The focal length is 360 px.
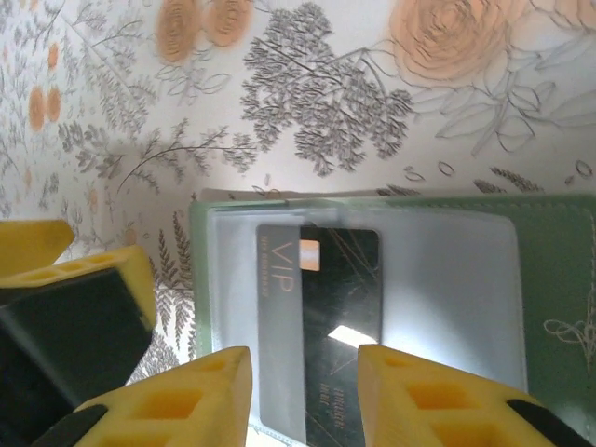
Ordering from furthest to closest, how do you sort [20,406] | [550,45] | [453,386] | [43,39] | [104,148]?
[43,39], [104,148], [20,406], [550,45], [453,386]

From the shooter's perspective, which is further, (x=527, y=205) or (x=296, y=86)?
(x=296, y=86)

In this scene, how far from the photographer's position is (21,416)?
0.387 ft

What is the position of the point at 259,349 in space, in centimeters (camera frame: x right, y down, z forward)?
(-1.8, 5.5, 15.9)

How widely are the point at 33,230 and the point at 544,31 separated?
256 millimetres

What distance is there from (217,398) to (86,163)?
260 mm

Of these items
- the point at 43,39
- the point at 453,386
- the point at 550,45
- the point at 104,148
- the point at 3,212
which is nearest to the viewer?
the point at 453,386

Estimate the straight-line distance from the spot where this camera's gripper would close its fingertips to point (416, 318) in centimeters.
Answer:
4.6

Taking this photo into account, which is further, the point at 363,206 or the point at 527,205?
the point at 363,206

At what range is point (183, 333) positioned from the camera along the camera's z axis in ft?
0.662

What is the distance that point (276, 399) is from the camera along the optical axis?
0.154 metres

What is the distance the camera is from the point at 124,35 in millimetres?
228

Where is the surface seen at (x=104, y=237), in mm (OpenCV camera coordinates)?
(-138, 10, 255)

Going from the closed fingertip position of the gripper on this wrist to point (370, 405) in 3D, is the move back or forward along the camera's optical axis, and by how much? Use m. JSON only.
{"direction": "back", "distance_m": 0.018}

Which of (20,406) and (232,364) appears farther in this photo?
(20,406)

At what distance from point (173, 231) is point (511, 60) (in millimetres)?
174

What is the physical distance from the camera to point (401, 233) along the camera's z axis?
12.3cm

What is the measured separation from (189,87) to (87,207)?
0.143 metres

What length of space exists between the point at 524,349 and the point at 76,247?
11.93 inches

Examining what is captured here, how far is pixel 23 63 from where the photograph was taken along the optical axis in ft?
1.113

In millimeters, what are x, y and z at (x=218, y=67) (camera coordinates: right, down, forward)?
(-40, -76, 176)

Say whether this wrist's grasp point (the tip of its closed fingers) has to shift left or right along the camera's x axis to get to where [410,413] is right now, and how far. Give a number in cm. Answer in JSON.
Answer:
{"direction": "right", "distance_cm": 1.7}

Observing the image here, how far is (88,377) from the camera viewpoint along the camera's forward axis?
0.129 metres

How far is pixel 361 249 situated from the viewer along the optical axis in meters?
0.130

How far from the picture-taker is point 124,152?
233 millimetres

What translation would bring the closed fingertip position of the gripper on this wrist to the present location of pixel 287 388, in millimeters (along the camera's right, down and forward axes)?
(-7, 33, 57)

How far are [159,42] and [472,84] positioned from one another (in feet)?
0.572
